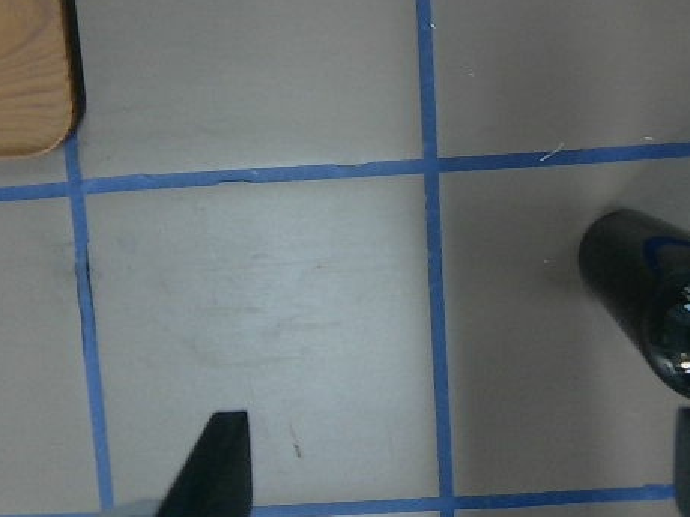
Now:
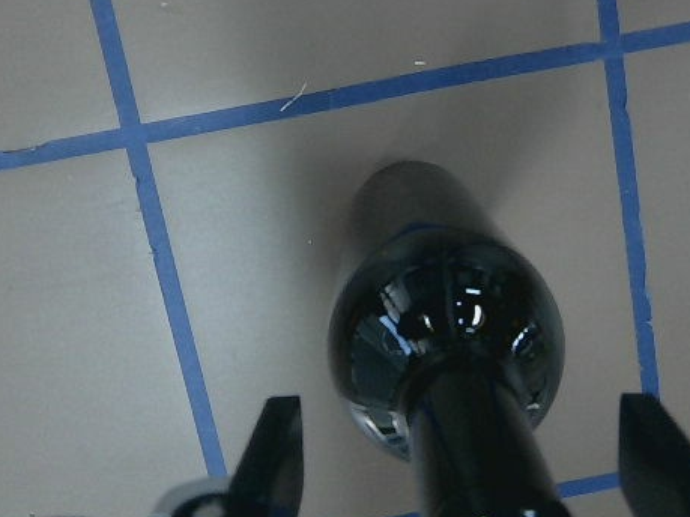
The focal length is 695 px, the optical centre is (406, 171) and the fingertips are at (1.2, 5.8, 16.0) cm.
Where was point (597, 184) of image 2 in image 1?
out of view
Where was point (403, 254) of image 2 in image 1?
[689, 267]
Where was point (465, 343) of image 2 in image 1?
out of view
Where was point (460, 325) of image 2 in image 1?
out of view
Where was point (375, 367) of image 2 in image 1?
[684, 333]
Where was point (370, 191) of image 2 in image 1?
[608, 227]
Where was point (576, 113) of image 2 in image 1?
out of view
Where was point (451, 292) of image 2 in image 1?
out of view
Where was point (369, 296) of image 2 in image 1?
[672, 293]
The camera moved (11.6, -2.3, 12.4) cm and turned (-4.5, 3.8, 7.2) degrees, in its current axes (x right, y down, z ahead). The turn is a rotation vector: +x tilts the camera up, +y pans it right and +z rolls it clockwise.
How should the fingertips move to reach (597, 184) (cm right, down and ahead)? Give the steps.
In image 1: out of view, so can't triangulate
Depth ≈ 35.8 cm
Right of the camera = (x - centre x) * depth / focal length = (597 - 406) * 35.8 / 695 = 9.8 cm
Down from the camera = (y - centre y) * depth / focal length = (184 - 171) * 35.8 / 695 = 0.7 cm
Offset = (right, down, depth) - fingertips = (9.8, 0.7, 35.8) - (1.2, 5.8, 16.0) = (8.6, -5.1, 19.8) cm
Would the fingertips close on that exact spot? no
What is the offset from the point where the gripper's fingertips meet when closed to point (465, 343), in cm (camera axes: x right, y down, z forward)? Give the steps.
In image 1: out of view, so can't triangulate
Depth ≈ 18.3 cm
Right of the camera = (x - centre x) * depth / focal length = (465 - 406) * 18.3 / 695 = 1.6 cm
Down from the camera = (y - centre y) * depth / focal length = (343 - 171) * 18.3 / 695 = 4.5 cm
Offset = (right, down, depth) - fingertips = (1.6, 4.5, 18.3) - (1.2, 5.8, 16.0) = (0.4, -1.3, 2.3) cm
Would the fingertips close on that exact spot? no
